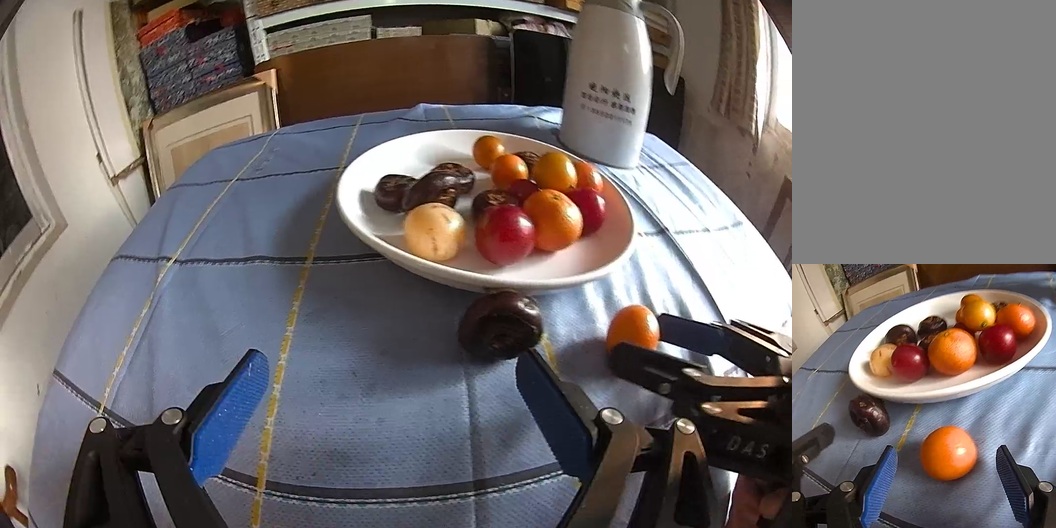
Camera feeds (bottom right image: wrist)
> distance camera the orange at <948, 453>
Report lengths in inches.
4.5 inches
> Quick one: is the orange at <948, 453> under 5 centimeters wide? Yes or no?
yes
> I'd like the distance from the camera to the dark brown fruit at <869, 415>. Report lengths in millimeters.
158 millimeters
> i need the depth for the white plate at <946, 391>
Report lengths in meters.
0.139 meters
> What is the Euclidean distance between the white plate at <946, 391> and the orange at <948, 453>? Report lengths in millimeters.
45 millimeters
